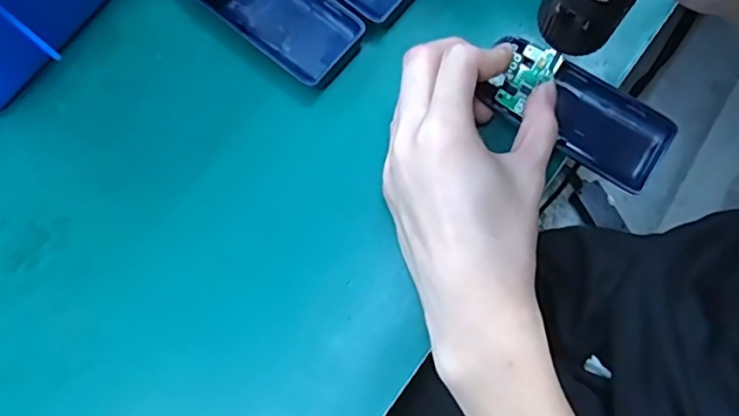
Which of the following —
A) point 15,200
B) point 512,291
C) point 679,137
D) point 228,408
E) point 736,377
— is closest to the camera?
point 512,291

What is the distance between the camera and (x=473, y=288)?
24.3cm

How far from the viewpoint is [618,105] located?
297 millimetres

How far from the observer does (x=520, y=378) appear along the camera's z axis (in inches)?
9.52

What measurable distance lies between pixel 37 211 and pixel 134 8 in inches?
4.57

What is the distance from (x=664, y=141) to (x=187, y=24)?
25.9 centimetres

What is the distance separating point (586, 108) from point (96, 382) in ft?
0.909

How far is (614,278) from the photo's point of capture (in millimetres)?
417

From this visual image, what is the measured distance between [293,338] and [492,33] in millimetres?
194

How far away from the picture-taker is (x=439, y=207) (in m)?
0.245

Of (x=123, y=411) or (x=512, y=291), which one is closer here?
(x=512, y=291)

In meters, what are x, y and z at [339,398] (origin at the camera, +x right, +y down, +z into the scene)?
(-0.013, 0.090, 0.281)

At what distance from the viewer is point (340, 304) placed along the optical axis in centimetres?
29.4

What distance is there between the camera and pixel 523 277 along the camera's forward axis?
246 millimetres

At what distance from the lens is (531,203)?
256 mm

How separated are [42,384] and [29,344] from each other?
20 mm

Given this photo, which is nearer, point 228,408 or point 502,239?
point 502,239

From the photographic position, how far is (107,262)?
30.6 cm

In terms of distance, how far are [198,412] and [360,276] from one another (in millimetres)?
98

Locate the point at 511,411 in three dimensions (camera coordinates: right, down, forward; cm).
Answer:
(6.2, 8.8, 24.8)

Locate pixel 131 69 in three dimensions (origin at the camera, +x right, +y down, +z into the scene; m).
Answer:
(-0.121, -0.072, 0.330)

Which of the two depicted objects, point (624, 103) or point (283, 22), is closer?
point (624, 103)

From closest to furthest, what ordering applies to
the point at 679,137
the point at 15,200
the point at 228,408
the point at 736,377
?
the point at 228,408
the point at 15,200
the point at 736,377
the point at 679,137
